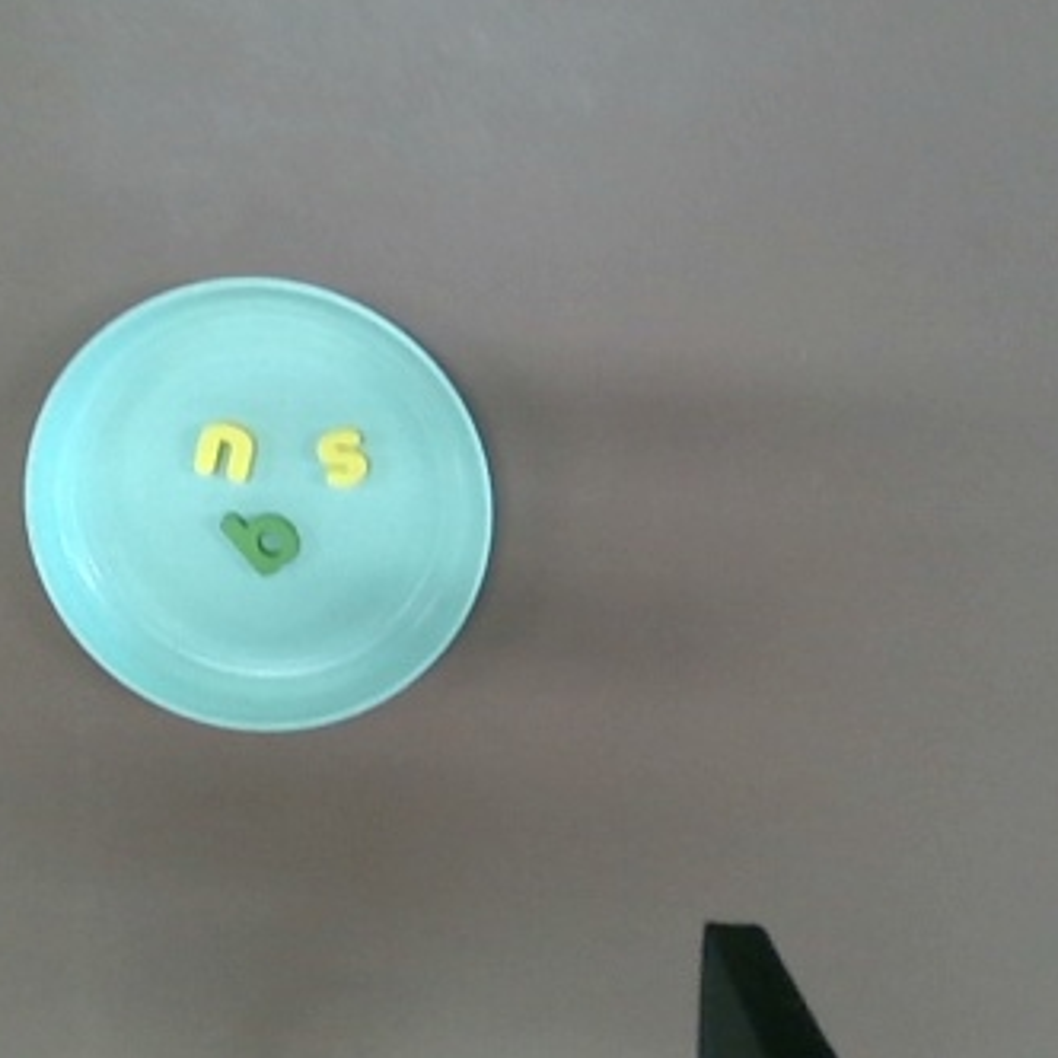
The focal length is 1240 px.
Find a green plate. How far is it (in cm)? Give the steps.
Pixel: (259, 501)
Edge pixels: (23, 505), (495, 505)
Span in pixels = 495 - 23 = 472 px
True span ≈ 20.1 cm
Depth = focal length × true span / span in pixels = 1240 × 20.1 / 472 = 52.8 cm
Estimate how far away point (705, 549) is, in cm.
54.9
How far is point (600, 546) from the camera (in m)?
0.550
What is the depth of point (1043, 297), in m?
0.519
